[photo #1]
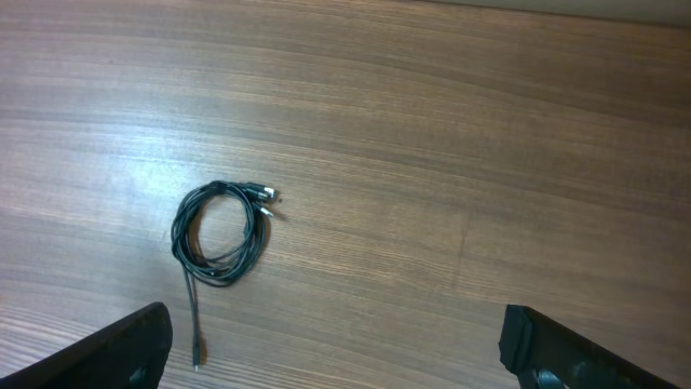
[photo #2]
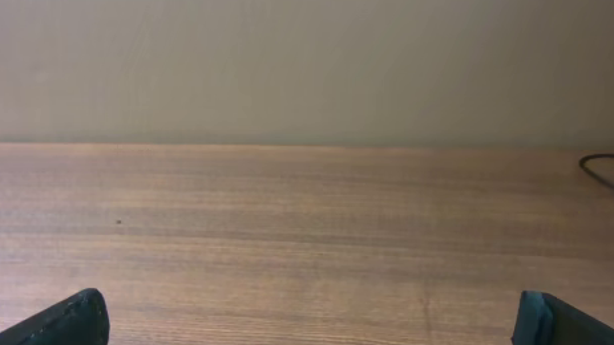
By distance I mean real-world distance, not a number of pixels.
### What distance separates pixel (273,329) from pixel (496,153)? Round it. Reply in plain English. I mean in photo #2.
Taking depth into account, pixel (273,329) and pixel (496,153) are 0.42 metres apart.

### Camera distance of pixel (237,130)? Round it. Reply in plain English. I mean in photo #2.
Relative to the camera, pixel (237,130) sits at a depth of 0.66 metres.

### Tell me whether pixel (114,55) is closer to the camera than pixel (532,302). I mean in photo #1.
no

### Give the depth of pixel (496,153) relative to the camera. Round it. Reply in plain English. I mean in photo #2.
Along the camera's viewing axis, pixel (496,153) is 0.60 metres out.

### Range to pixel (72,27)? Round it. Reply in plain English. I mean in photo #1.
The distance between the lens and pixel (72,27) is 0.53 metres.

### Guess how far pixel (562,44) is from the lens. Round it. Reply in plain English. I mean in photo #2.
The depth of pixel (562,44) is 0.56 metres.

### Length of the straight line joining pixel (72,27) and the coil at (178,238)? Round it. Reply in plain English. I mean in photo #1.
Pixel (72,27) and the coil at (178,238) sit about 0.38 metres from each other.

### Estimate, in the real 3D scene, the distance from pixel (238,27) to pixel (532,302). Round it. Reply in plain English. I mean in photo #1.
Pixel (238,27) and pixel (532,302) are 0.53 metres apart.

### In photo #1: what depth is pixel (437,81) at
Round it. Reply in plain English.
Pixel (437,81) appears at a camera distance of 0.47 metres.

